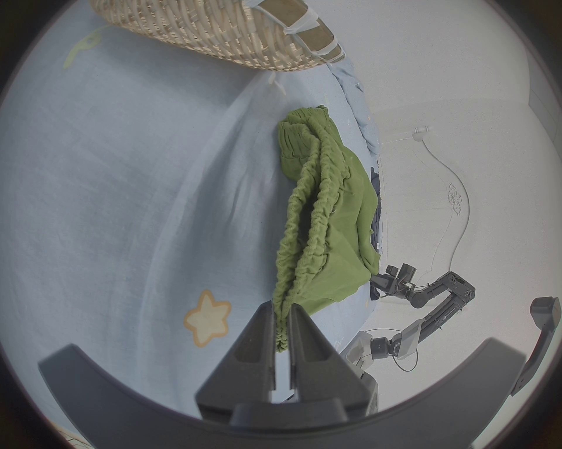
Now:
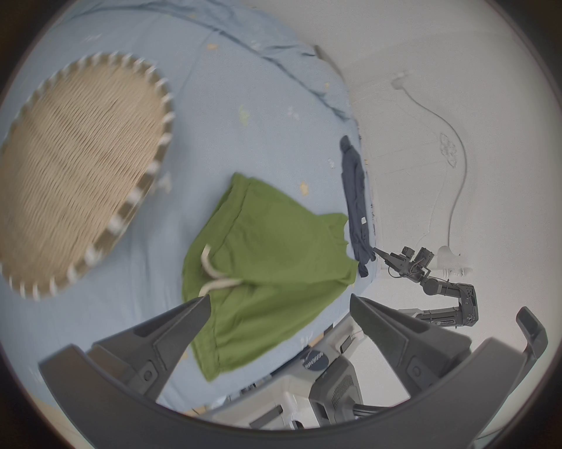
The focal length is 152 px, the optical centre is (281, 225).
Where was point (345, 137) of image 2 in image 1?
[372, 168]
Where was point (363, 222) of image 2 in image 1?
[377, 247]
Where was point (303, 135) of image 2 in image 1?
[354, 144]
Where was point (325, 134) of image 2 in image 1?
[363, 155]
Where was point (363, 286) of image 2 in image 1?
[368, 313]
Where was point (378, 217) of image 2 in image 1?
[384, 250]
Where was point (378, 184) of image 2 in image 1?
[388, 220]
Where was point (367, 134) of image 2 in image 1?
[385, 174]
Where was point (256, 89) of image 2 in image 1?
[332, 91]
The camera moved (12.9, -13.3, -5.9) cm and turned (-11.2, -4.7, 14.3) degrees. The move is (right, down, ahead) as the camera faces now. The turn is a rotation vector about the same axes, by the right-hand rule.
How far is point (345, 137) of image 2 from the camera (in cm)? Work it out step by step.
Same point in image 1: (372, 168)
Lens distortion: too large to triangulate
Estimated depth ~ 68.9 cm
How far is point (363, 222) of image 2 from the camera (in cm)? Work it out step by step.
Same point in image 1: (377, 247)
Lens distortion: too large to triangulate
Estimated depth ~ 70.9 cm
